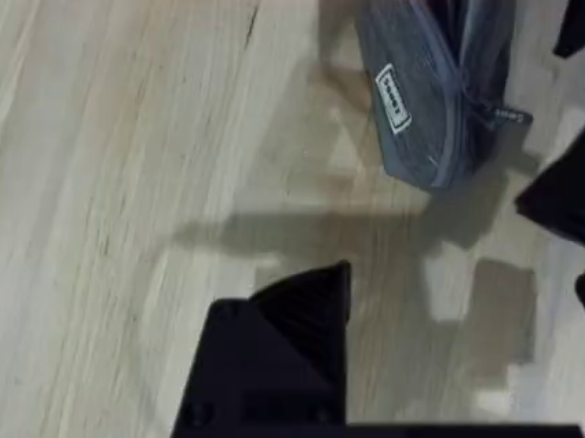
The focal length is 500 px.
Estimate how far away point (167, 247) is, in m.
0.331
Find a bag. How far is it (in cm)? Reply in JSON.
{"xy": [434, 40], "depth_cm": 25.5}
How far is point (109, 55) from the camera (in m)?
0.338
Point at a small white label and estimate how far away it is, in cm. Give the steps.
Pixel: (388, 87)
Endpoints: (383, 70), (403, 130)
Apparent span = √((403 − 383)² + (130 − 70)²) = 63 px
Real span ≈ 3.9 cm
Distance from the camera = focal length × real span ÷ apparent span = 500 × 3.9 ÷ 63 = 31.0 cm
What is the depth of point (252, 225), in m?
0.335
